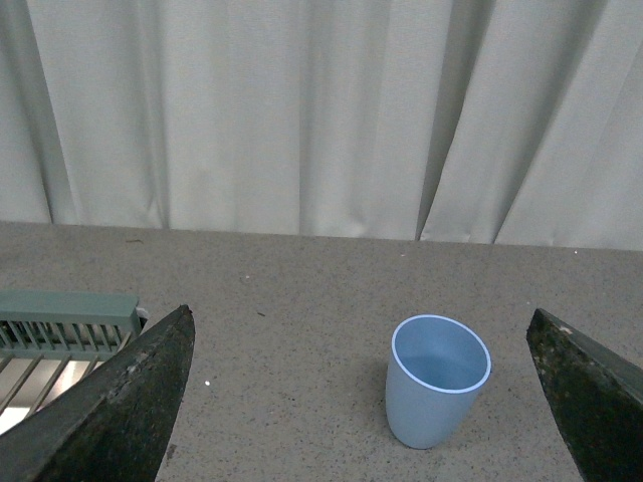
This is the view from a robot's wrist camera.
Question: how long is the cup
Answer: 11.3 centimetres

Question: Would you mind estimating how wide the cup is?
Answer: 7.3 centimetres

